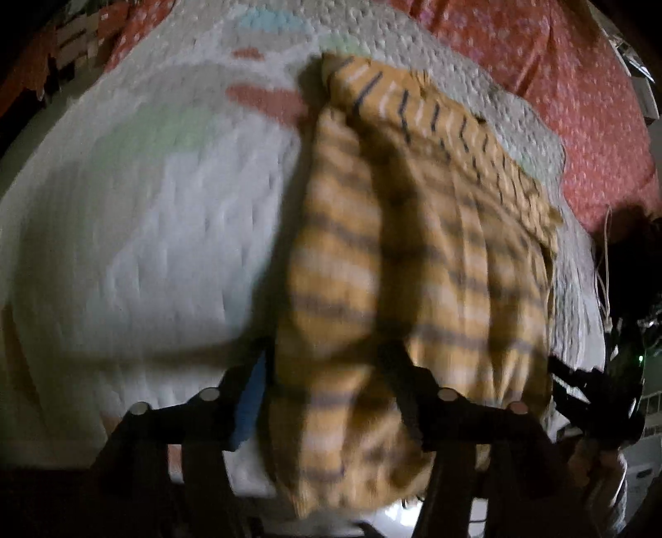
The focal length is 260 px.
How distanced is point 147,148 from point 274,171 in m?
0.086

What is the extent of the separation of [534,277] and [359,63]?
0.314 m

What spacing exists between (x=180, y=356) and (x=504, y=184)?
1.106ft

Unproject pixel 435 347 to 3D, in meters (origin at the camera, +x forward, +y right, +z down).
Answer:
(0.112, 0.051, 0.034)

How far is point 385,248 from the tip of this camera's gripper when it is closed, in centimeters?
5.8

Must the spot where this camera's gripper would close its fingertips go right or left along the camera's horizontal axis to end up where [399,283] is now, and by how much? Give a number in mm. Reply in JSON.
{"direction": "right", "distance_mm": 36}

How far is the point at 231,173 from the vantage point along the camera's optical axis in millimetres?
125

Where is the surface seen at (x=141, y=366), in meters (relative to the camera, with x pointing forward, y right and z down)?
(0.090, -0.089, 0.043)

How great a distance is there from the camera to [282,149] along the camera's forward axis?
0.148 metres

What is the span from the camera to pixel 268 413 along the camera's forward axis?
3.97 inches

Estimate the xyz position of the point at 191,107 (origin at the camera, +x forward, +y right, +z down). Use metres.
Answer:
(0.140, -0.105, -0.129)

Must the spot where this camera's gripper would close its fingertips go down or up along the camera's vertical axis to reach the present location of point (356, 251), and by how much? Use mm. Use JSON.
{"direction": "up", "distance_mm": 47}

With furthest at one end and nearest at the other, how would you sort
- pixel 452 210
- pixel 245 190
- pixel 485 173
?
pixel 485 173
pixel 452 210
pixel 245 190

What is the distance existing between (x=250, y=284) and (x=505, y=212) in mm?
246

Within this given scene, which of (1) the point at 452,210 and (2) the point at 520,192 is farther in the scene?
(2) the point at 520,192

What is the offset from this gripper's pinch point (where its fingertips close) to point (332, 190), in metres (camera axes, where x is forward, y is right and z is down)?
(0.004, 0.002, -0.082)

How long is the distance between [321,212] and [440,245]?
0.067 meters

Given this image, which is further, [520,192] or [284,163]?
[520,192]

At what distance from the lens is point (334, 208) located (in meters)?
0.130

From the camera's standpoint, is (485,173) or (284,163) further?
(485,173)

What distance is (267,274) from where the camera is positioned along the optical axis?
117 mm

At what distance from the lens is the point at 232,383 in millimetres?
78

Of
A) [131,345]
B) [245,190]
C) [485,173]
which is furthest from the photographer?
[485,173]

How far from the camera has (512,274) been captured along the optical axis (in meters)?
0.159

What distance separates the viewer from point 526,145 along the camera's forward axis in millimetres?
341

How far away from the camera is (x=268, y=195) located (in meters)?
0.129

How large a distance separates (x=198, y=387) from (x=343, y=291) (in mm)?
83
